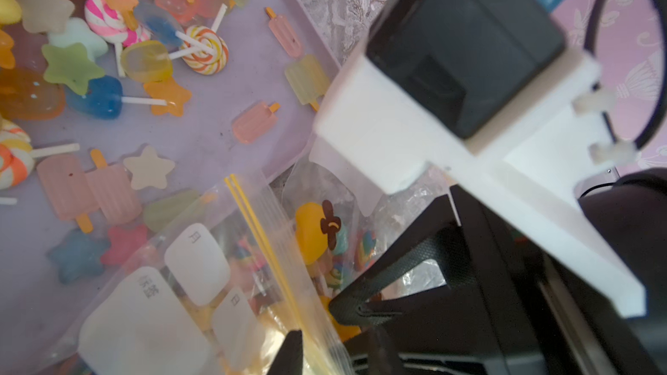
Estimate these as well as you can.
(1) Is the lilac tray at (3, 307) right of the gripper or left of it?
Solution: left
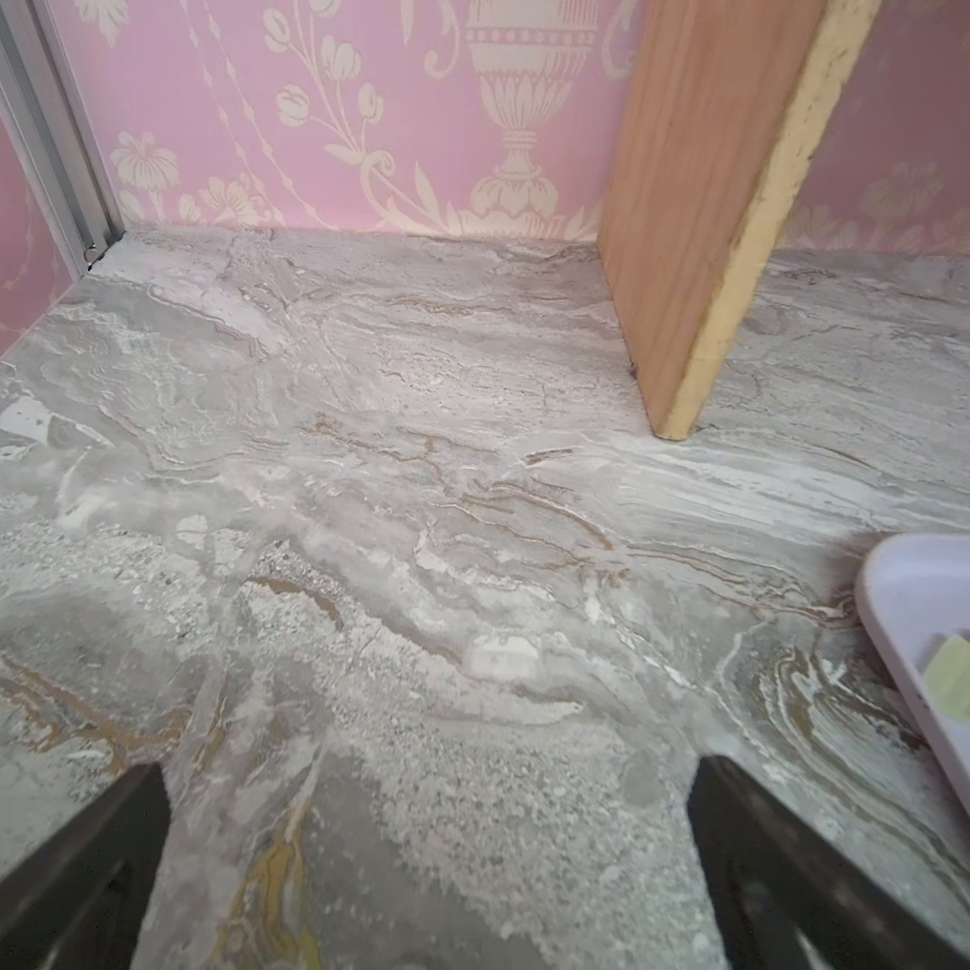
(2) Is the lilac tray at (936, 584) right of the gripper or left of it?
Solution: right
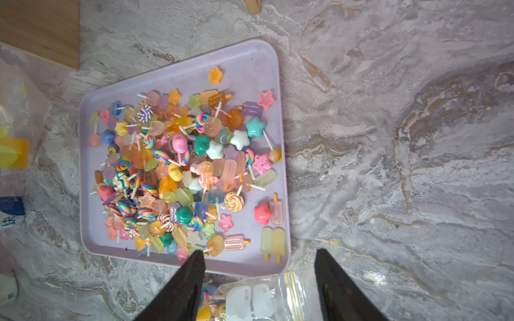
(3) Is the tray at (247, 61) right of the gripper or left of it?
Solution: left
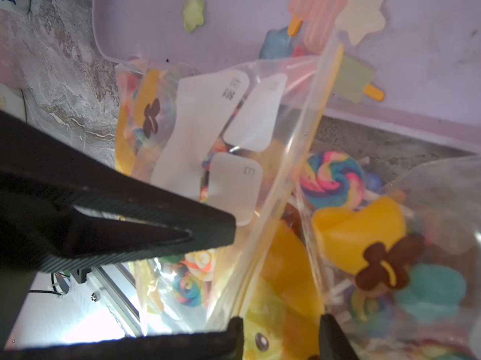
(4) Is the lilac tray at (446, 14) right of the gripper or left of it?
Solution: right
